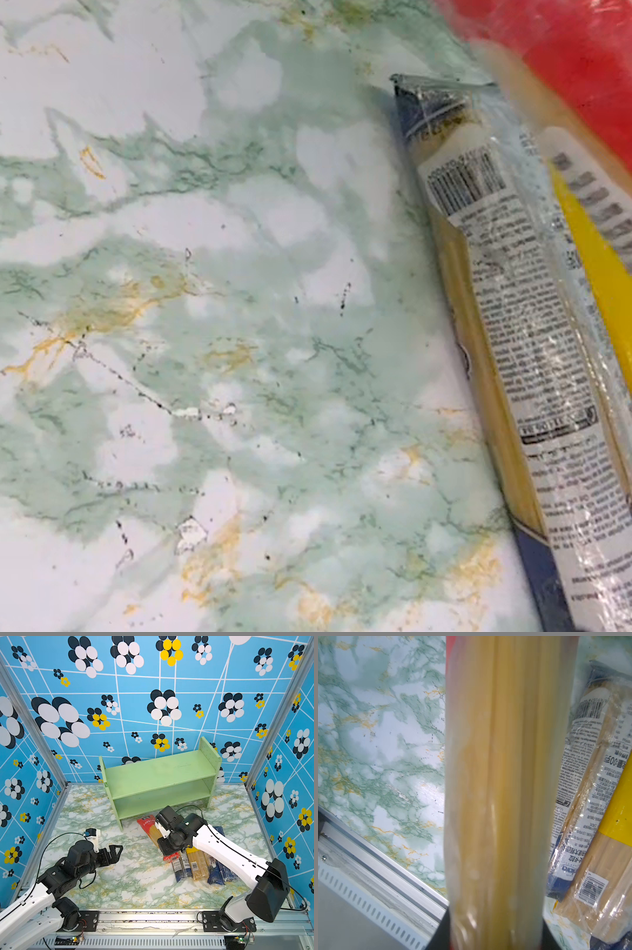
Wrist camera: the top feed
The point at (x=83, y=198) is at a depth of 26 centimeters.
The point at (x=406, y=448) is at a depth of 34 centimeters.
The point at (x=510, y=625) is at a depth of 35 centimeters.
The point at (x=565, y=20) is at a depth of 21 centimeters.
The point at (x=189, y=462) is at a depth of 27 centimeters.
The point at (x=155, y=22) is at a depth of 29 centimeters.
